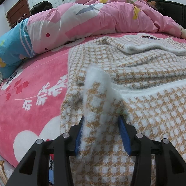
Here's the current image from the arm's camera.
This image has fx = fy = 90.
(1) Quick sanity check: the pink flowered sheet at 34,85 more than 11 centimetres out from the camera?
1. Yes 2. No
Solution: 1.
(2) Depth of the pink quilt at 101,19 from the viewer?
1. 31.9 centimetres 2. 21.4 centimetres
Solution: 1.
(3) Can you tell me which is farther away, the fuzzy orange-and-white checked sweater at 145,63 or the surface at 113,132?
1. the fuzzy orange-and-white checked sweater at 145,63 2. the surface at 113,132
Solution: 1.
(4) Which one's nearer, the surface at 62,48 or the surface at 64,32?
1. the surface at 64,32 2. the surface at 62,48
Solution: 1.
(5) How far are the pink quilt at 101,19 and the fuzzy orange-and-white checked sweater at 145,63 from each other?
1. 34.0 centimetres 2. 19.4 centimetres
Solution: 1.
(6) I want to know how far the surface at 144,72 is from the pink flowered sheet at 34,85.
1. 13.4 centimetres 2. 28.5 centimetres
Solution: 2.
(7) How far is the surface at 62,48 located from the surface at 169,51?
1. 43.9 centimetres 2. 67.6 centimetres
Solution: 1.
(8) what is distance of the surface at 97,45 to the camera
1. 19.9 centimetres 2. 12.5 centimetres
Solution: 1.
